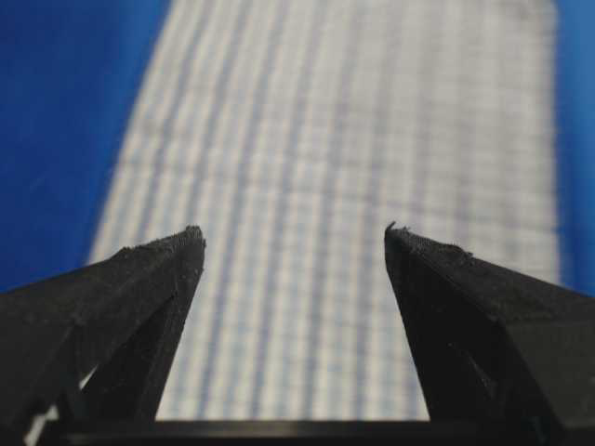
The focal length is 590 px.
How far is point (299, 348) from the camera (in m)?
0.307
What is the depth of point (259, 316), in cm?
31.6
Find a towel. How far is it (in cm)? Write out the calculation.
Pixel: (344, 139)
Edges: (104, 209), (555, 209)
Span in pixels = 555 - 104 = 451 px
Physical span ≈ 26.3 cm
Depth = focal length * physical span / span in pixels = 590 * 26.3 / 451 = 34.4 cm
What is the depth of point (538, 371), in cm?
8.7
